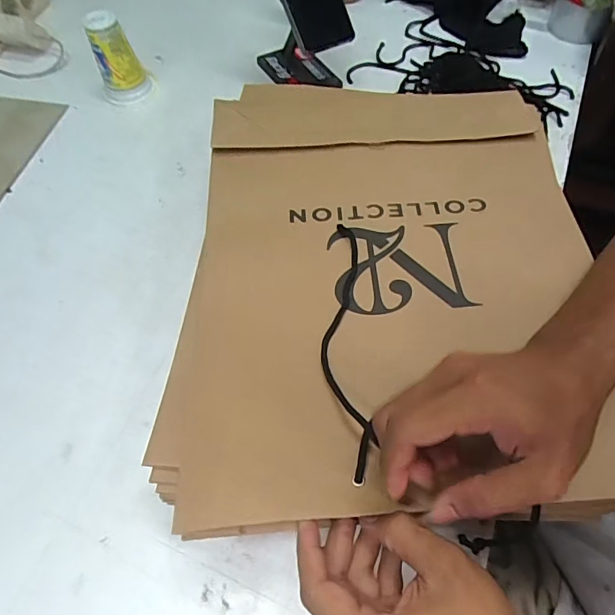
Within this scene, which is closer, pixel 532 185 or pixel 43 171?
pixel 532 185

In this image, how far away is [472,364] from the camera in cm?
22.1

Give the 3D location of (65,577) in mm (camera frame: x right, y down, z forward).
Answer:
(-183, 207, 334)

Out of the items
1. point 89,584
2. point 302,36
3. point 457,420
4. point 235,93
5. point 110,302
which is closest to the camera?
point 457,420

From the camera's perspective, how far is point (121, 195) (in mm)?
579

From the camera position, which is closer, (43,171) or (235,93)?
(43,171)

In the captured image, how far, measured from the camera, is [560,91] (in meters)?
0.617

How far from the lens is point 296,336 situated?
34.0 cm

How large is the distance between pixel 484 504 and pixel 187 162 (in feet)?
1.724

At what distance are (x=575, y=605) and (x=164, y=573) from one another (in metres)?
0.354

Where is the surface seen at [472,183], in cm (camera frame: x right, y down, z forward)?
(16.2, -11.8, 42.9)

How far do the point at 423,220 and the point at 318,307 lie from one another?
136 millimetres

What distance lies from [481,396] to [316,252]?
9.10 inches

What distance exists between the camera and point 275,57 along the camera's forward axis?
0.692 meters

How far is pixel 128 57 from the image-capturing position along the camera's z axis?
2.102 feet

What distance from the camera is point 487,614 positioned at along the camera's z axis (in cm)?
19.6

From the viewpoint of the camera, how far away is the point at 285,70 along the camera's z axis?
671 millimetres

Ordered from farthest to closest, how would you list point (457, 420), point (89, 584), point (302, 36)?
point (302, 36) → point (89, 584) → point (457, 420)

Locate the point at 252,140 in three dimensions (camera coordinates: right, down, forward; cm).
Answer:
(-5.1, -16.2, 46.3)

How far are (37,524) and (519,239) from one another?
18.44 inches

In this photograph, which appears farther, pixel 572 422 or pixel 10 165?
pixel 10 165

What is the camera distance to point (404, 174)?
1.438 ft

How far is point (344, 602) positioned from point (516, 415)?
0.125m
